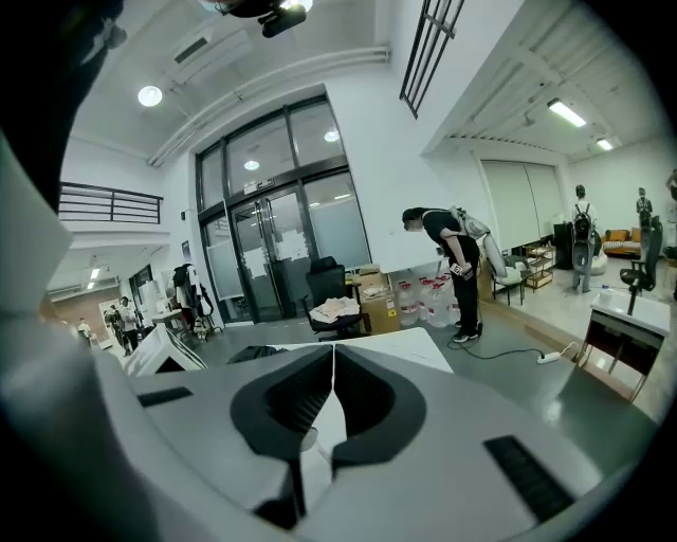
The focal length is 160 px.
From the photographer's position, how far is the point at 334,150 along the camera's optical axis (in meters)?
2.606

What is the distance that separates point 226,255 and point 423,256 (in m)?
3.841

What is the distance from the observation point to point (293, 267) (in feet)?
9.681

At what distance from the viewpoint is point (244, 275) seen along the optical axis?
10.062 ft

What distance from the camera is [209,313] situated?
260.5 cm

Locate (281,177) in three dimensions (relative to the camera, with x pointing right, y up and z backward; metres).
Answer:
(-1.028, 1.709, -2.687)

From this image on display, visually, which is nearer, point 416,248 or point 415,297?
point 415,297

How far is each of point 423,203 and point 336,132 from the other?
213.3cm

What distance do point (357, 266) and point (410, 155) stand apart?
6.941 ft

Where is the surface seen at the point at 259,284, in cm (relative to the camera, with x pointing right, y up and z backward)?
(-156.1, -32.4, -305.7)

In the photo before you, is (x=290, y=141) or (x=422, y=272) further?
(x=290, y=141)

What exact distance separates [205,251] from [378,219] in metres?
3.766

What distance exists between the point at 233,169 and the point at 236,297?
2890mm

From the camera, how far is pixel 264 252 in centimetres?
295.6

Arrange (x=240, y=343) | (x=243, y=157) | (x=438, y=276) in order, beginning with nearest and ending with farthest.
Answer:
(x=438, y=276) < (x=240, y=343) < (x=243, y=157)

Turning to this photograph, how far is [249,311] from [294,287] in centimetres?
120.7

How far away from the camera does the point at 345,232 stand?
2765 millimetres

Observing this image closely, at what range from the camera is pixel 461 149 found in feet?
6.653

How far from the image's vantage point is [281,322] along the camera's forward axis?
296.2 centimetres

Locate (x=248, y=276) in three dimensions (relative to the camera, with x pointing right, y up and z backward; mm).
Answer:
(-1838, -178, -3074)

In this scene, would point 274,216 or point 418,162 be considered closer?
point 418,162

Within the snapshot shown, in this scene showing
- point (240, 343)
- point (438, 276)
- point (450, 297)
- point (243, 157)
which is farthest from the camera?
point (243, 157)

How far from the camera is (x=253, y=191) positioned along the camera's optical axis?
2.754 metres
